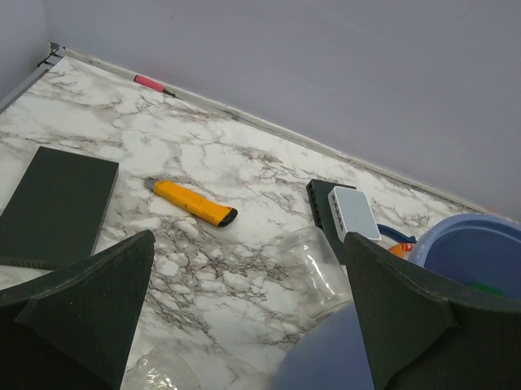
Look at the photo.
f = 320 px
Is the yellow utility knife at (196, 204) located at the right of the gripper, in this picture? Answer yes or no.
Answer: No.
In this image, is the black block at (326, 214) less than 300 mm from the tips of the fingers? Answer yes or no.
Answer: No.
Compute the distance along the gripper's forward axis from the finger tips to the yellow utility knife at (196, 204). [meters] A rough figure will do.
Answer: Roughly 0.21 m.
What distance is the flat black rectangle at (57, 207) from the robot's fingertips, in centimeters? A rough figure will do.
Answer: 33 cm.
